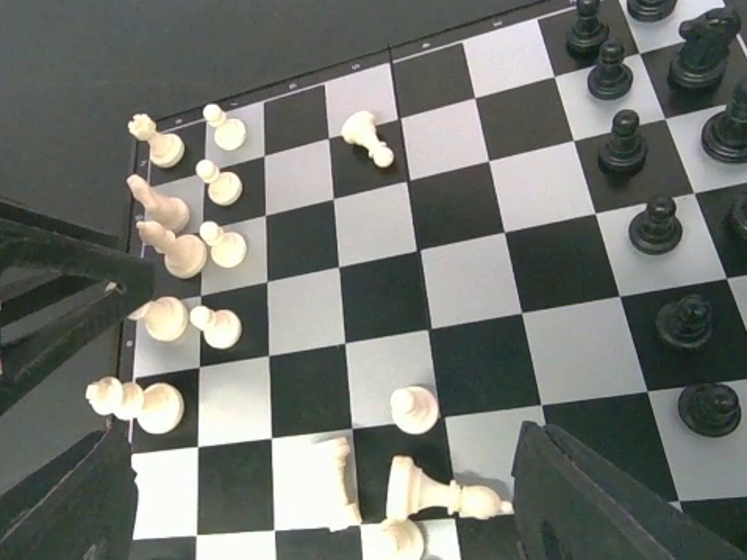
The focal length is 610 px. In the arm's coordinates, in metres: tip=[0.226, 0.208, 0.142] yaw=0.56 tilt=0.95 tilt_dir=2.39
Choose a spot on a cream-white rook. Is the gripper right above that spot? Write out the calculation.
Cream-white rook: at (164, 208)
Spot straight below the gripper: (444, 504)
Error right in the picture ~ -0.110 m
Error up in the picture ~ 0.123 m
Picture right, in the arm's axes = (cos(yaw), sin(yaw)) = (cos(0.56), sin(0.56)) = (0.847, 0.531)
Picture up, in the arm's axes = (-sin(yaw), cos(yaw)) = (-0.531, 0.847)
Move = error right * picture right + error up * picture up = -0.110 * (0.847, 0.531) + 0.123 * (-0.531, 0.847) = (-0.158, 0.046) m
Target = tip + move = (0.226, 0.208) + (-0.158, 0.046) = (0.068, 0.254) m
Distance to move = sqrt((-0.158)**2 + 0.046**2) = 0.165 m
Lined up (within 0.02 m)? 0.165 >= 0.02, so no
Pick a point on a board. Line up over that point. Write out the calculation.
Board: at (474, 271)
Spot straight below the gripper: (444, 504)
Error right in the picture ~ 0.017 m
Error up in the picture ~ 0.079 m
Picture right, in the arm's axes = (cos(yaw), sin(yaw)) = (cos(0.56), sin(0.56)) = (0.847, 0.531)
Picture up, in the arm's axes = (-sin(yaw), cos(yaw)) = (-0.531, 0.847)
Move = error right * picture right + error up * picture up = 0.017 * (0.847, 0.531) + 0.079 * (-0.531, 0.847) = (-0.028, 0.076) m
Target = tip + move = (0.226, 0.208) + (-0.028, 0.076) = (0.198, 0.284) m
Distance to move = sqrt((-0.028)**2 + 0.076**2) = 0.081 m
Lined up already (within 0.02 m)? 0.081 >= 0.02, so no
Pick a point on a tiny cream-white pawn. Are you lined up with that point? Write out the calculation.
Tiny cream-white pawn: at (224, 183)
Spot straight below the gripper: (444, 504)
Error right in the picture ~ -0.085 m
Error up in the picture ~ 0.134 m
Picture right, in the arm's axes = (cos(yaw), sin(yaw)) = (cos(0.56), sin(0.56)) = (0.847, 0.531)
Picture up, in the arm's axes = (-sin(yaw), cos(yaw)) = (-0.531, 0.847)
Move = error right * picture right + error up * picture up = -0.085 * (0.847, 0.531) + 0.134 * (-0.531, 0.847) = (-0.143, 0.068) m
Target = tip + move = (0.226, 0.208) + (-0.143, 0.068) = (0.083, 0.276) m
Distance to move = sqrt((-0.143)**2 + 0.068**2) = 0.158 m
Lined up (within 0.02 m)? 0.158 >= 0.02, so no
